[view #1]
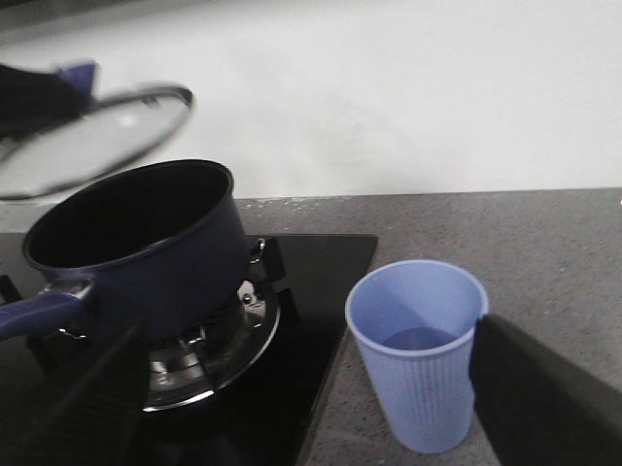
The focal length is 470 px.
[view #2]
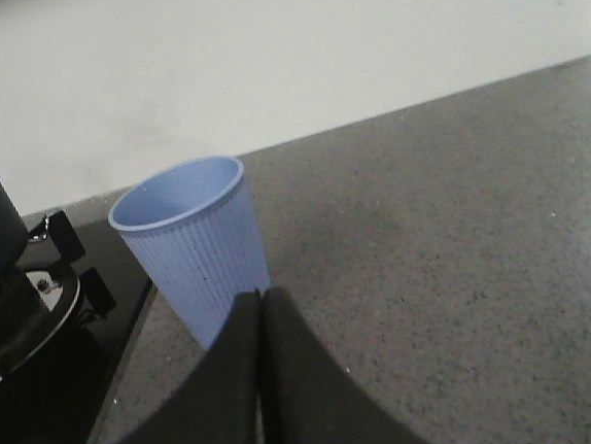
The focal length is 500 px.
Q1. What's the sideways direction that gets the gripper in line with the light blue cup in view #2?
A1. Left.

